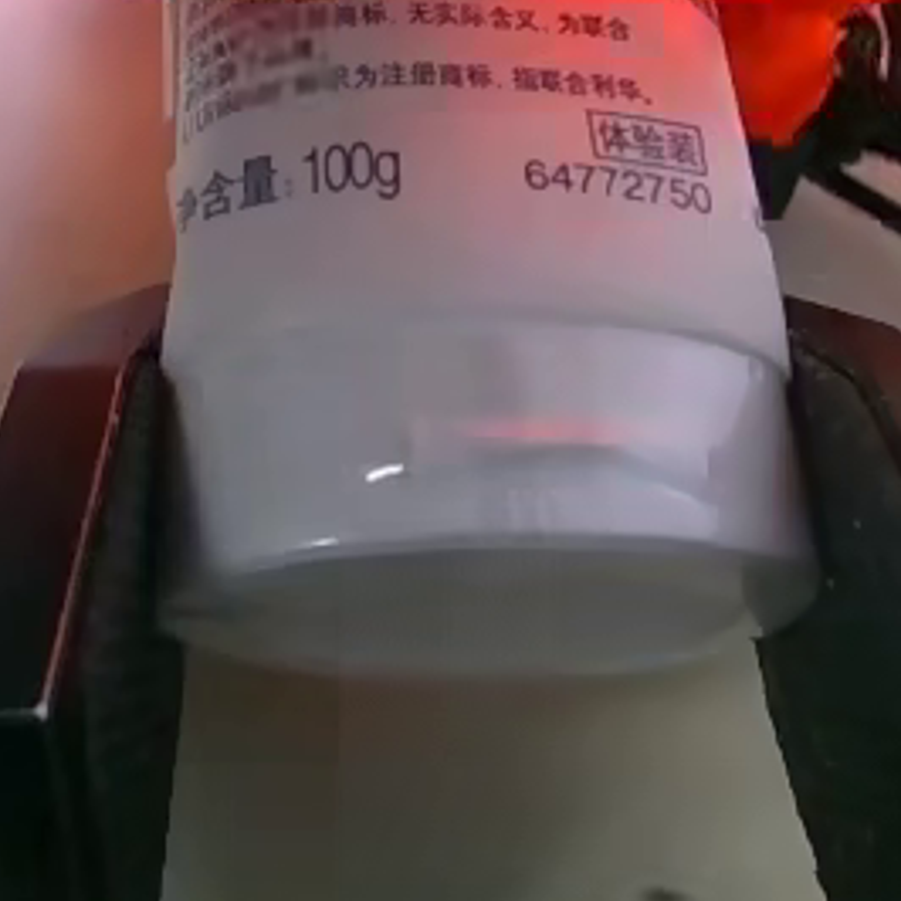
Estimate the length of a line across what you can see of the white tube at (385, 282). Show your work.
Actual span ≈ 3.8 cm
Edge pixels: (168, 308), (767, 237)
Apparent span = √((767 − 168)² + (308 − 237)²) = 603 px
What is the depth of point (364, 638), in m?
0.08
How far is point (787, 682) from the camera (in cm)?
8.2
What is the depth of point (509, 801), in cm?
8.6
